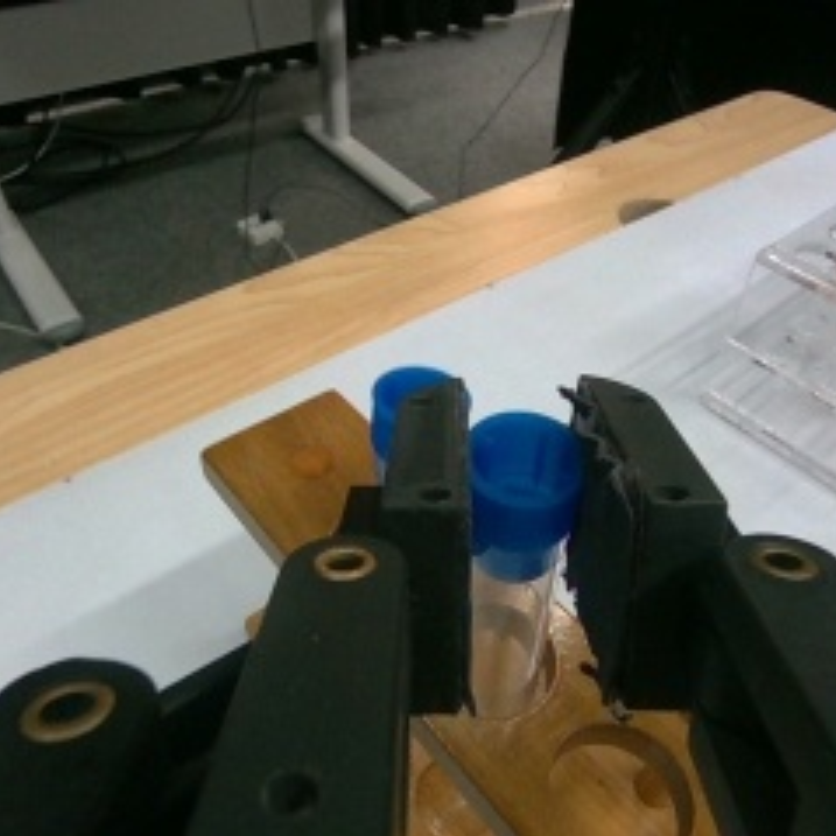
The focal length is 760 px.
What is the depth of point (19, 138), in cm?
174.4
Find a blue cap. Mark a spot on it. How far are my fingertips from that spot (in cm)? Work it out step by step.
Where the fingertips would meet: at (512, 471), depth ~ 11.4 cm
Blue cap: at (522, 445), depth ~ 9.3 cm
Forward = object depth - fingertip depth = 9.3 - 11.4 = -2.1 cm
Right of the fingertips ~ 0.0 cm
Down from the fingertips ~ -0.4 cm
Straight-line distance = sqrt(forward**2 + right**2 + down**2) = sqrt((-2.1)**2 + 0.0**2 + (-0.4)**2) = 2.1 cm
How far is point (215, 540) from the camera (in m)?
0.252
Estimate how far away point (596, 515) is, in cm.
8.6
